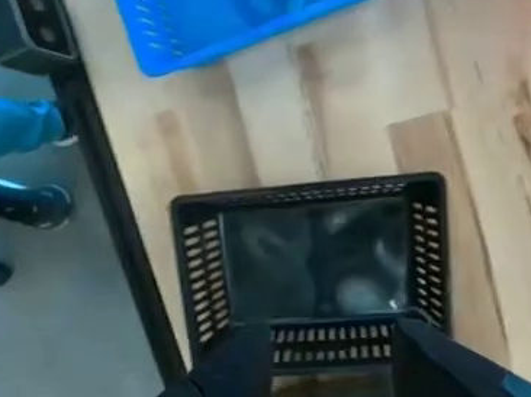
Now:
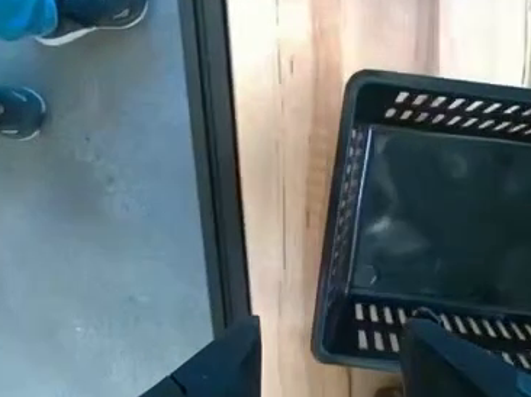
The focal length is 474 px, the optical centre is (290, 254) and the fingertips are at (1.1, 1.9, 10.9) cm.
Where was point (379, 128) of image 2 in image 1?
[224, 211]
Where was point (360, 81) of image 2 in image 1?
[176, 203]
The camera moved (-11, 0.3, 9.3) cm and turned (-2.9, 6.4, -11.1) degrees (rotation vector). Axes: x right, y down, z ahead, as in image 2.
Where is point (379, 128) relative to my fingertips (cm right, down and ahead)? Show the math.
Match in image 1: (224, 211)
Lens distortion: small
With the camera's turn undone = (224, 211) rotated by (2.9, -6.4, 11.1) degrees = (181, 168)
Shift in x = 181 − 379 = -198 px
Pixels from centre = 181 − 290 = -109 px
Depth = (focal length × move right − pixels from centre × move ahead) / shift = (474 × (-11) − (-109) × 9.3) / (-198) = (-5214 − (-1013.7)) / (-198) = -4200.3 / (-198) = 21.2 cm
Right of the camera = (x − centre x) × depth / focal length = (379 − 290) × 21.2 / 474 = 4.0 cm
Down from the camera = (y − centre y) × depth / focal length = (128 − 254) × 21.2 / 474 = -5.6 cm
From the fingertips = (right, down, depth) − fingertips = (4.0, -5.6, 21.2) − (1.1, 1.9, 10.9) = (2.9, -7.5, 10.3) cm
If I closed now, would that point be between the fingertips? no
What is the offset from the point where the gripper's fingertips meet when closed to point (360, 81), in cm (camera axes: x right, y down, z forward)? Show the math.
Match in image 1: (176, 203)
Lens distortion: small
With the camera's turn undone = (176, 203) rotated by (2.9, -6.4, 11.1) degrees = (132, 149)
Shift in x = 132 − 360 = -228 px
Pixels from centre = 132 − 290 = -158 px
Depth = (focal length × move right − pixels from centre × move ahead) / shift = (474 × (-11) − (-158) × 9.3) / (-228) = (-5214 − (-1469.4)) / (-228) = -3744.6 / (-228) = 16.4 cm
Right of the camera = (x − centre x) × depth / focal length = (360 − 290) × 16.4 / 474 = 2.4 cm
Down from the camera = (y − centre y) × depth / focal length = (81 − 254) × 16.4 / 474 = -6.0 cm
From the fingertips = (right, down, depth) − fingertips = (2.4, -6.0, 16.4) − (1.1, 1.9, 10.9) = (1.3, -7.9, 5.5) cm
If I closed now, would that point be between the fingertips? no
